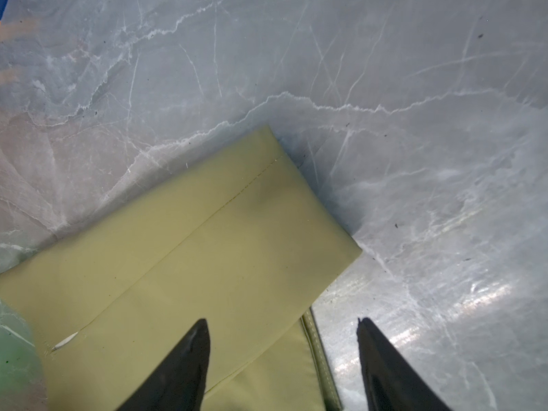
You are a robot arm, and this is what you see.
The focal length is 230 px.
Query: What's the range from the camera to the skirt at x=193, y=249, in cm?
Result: The camera is 19.4 centimeters from the skirt at x=193, y=249.
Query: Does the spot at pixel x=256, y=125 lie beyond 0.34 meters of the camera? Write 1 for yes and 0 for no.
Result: 0
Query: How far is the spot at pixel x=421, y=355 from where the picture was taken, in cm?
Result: 14.3 centimeters from the camera.
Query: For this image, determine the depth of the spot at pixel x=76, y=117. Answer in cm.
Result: That's 24.6 centimeters.
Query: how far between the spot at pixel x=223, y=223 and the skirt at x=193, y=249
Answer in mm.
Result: 37 millimeters
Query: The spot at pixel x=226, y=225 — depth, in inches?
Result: Approximately 7.1 inches.
